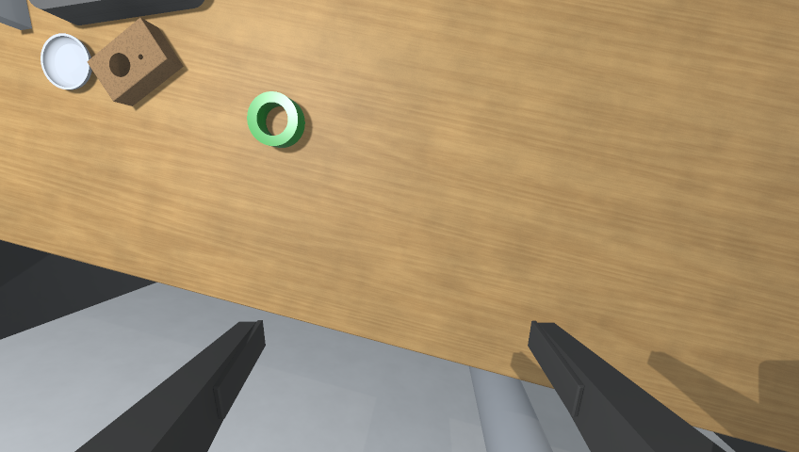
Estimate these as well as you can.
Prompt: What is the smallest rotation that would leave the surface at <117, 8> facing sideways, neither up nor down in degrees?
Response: 0°

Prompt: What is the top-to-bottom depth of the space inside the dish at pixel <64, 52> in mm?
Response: 7 millimeters

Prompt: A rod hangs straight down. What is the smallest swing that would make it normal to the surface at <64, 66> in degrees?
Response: 0°

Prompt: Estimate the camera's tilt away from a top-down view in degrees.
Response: 9°

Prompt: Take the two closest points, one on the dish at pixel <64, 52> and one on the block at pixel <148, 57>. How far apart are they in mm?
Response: 11 millimeters

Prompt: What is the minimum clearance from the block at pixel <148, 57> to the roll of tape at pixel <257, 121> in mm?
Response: 92 millimeters

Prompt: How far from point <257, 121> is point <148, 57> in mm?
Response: 122 millimeters

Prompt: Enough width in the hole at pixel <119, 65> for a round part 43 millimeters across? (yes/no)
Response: No

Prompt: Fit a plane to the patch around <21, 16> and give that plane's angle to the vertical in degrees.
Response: 0°

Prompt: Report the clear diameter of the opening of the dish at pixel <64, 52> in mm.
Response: 51 millimeters

